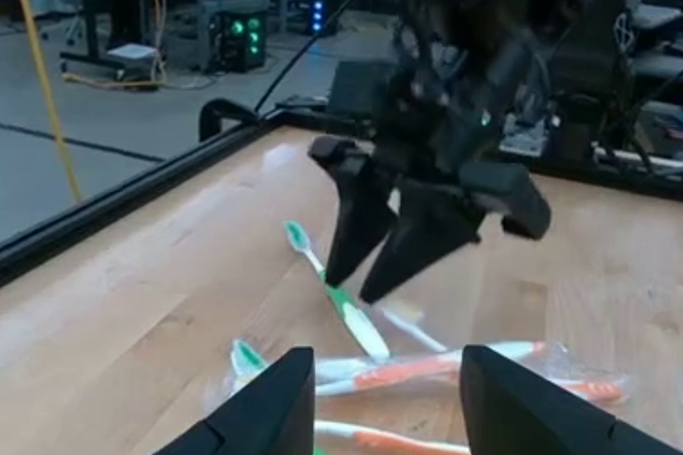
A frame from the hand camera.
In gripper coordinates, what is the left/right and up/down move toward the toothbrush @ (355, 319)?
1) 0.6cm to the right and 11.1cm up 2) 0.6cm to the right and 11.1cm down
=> 2)
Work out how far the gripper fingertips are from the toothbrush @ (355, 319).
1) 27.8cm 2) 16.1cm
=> 1)
